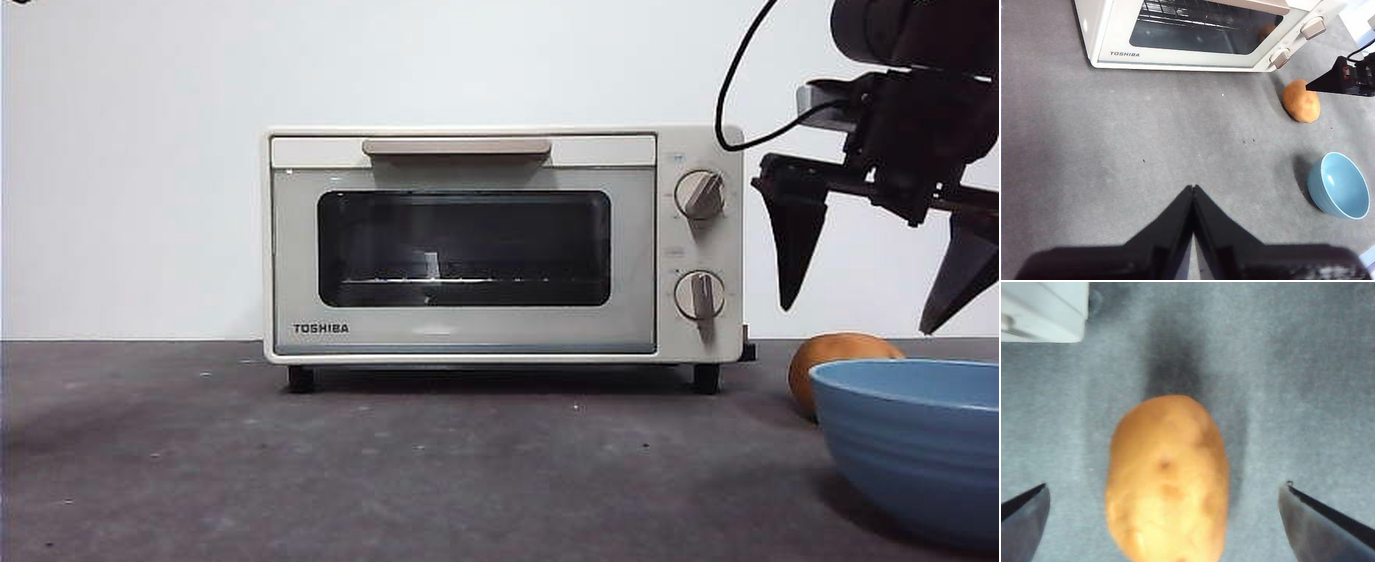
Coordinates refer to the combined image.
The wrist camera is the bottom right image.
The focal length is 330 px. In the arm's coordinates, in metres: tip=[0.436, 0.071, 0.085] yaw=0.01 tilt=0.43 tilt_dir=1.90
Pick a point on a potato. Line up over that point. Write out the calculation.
Potato: pixel (1169, 484)
Where the gripper would land: (1172, 487)
Offset right in the picture ≈ -0.001 m
Offset up in the picture ≈ 0.001 m
Picture right, in the arm's axes = (cos(yaw), sin(yaw)) = (cos(0.01), sin(0.01)) = (1.000, 0.010)
Picture up, in the arm's axes = (-sin(yaw), cos(yaw)) = (-0.010, 1.000)
Move = offset right × picture right + offset up × picture up = -0.001 × (1.000, 0.010) + 0.001 × (-0.010, 1.000) = (-0.001, 0.001) m
New position = tip + move = (0.436, 0.071) + (-0.001, 0.001) = (0.435, 0.072) m
Length of the move = √((-0.001)² + 0.001²) = 0.001 m
Lined up before moving (within 0.02 m)? 0.001 < 0.02, so yes
